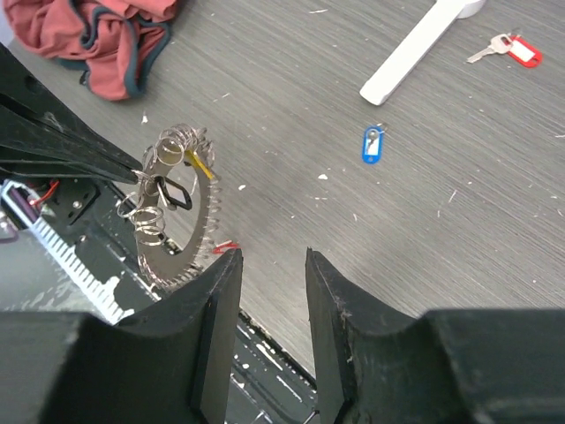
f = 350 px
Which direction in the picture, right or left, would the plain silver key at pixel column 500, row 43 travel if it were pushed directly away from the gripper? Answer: Right.
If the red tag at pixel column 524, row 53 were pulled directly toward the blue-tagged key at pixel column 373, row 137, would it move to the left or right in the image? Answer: Left.
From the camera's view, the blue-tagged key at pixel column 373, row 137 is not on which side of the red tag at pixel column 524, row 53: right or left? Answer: Right.
